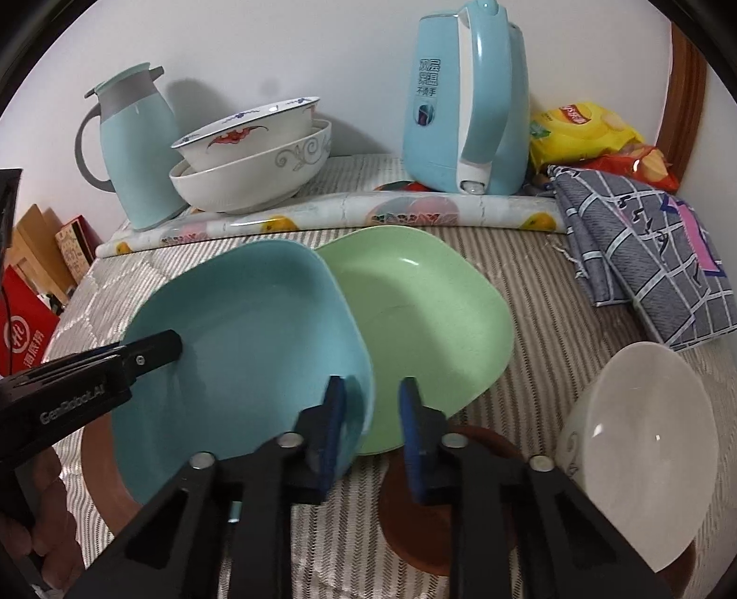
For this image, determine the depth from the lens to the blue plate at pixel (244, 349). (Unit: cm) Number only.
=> 14.9
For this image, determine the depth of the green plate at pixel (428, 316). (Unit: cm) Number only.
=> 19.5
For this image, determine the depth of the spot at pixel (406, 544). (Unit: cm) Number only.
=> 8.8
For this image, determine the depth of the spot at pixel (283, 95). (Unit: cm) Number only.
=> 32.1
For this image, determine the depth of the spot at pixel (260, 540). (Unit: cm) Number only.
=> 4.0
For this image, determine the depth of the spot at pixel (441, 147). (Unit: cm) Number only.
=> 24.6
